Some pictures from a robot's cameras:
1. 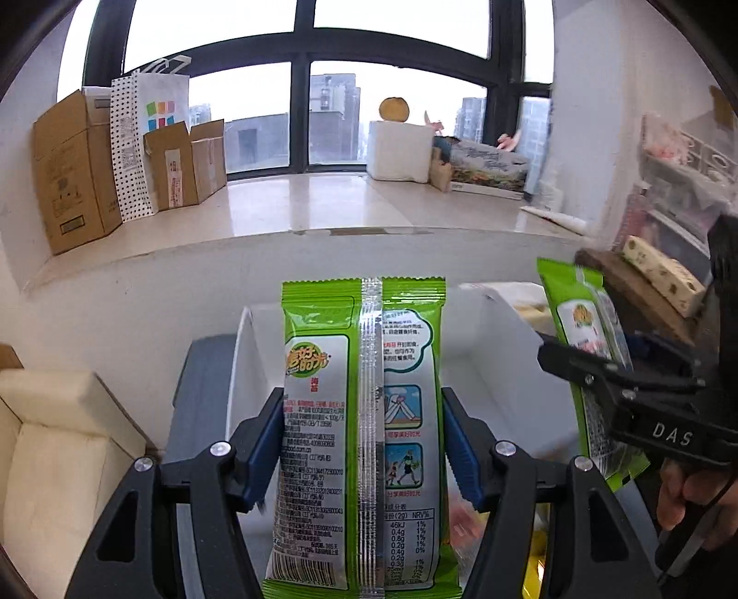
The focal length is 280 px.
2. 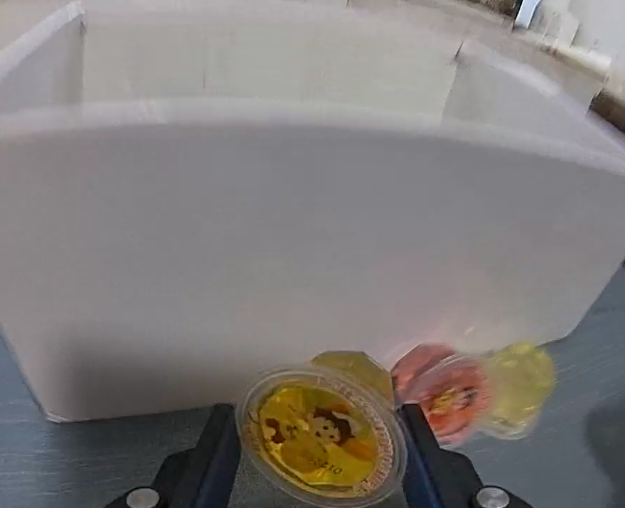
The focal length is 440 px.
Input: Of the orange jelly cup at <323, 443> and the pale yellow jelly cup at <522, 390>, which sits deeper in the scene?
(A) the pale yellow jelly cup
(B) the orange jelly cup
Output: (A) the pale yellow jelly cup
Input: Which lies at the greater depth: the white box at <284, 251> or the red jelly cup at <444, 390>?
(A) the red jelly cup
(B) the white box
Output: (A) the red jelly cup
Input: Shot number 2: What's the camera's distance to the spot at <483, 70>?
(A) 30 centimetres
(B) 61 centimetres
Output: (A) 30 centimetres
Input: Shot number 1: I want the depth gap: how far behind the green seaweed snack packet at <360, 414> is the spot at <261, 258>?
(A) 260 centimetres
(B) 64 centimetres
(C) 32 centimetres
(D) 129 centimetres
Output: (C) 32 centimetres
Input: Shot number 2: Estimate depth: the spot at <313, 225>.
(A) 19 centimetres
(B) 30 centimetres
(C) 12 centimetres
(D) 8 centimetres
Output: (C) 12 centimetres
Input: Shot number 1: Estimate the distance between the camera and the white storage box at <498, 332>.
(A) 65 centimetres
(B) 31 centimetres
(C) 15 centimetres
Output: (B) 31 centimetres
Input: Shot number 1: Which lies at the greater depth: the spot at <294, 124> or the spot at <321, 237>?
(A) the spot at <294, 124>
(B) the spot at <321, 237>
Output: (A) the spot at <294, 124>
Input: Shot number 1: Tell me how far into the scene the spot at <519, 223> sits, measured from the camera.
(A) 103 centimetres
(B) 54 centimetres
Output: (B) 54 centimetres
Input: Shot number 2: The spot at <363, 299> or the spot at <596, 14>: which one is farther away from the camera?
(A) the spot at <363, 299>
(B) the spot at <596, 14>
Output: (B) the spot at <596, 14>
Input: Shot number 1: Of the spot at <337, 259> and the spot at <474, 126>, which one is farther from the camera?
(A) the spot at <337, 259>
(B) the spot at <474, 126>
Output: (B) the spot at <474, 126>
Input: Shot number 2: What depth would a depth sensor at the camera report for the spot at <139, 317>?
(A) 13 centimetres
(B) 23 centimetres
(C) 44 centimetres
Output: (A) 13 centimetres
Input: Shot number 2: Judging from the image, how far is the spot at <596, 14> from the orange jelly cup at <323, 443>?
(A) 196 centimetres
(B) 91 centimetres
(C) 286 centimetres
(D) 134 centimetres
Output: (B) 91 centimetres
